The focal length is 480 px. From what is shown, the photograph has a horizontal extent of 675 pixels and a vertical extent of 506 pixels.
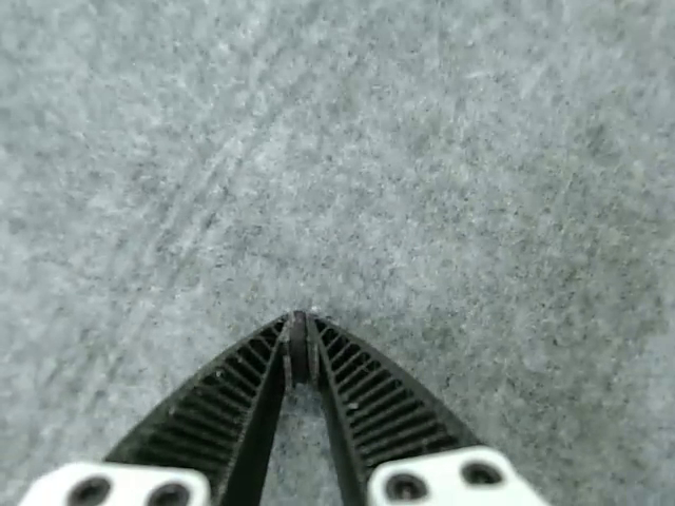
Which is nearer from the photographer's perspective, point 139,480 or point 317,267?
point 139,480

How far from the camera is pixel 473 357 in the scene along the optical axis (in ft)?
0.421

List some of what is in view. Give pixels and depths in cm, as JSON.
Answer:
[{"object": "grey felt-like table", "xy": [443, 158], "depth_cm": 13.0}]

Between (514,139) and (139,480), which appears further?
(514,139)

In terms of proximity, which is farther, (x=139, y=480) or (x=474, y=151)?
(x=474, y=151)

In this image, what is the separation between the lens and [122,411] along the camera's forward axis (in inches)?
4.94

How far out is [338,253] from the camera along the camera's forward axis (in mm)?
128

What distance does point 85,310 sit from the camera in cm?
12.7

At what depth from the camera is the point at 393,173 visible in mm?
130

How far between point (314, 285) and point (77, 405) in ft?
0.227

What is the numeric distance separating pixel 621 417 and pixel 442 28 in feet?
0.382

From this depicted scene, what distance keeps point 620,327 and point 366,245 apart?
7.3cm

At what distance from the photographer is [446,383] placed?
0.127m

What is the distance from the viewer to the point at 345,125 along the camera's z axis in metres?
0.130

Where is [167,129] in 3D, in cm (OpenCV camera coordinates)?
(-4.2, -3.2, 12.9)

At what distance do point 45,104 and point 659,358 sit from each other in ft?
0.588

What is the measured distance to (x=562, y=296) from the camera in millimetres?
131

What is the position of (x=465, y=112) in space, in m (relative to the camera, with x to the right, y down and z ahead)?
(0.038, -0.037, 0.131)
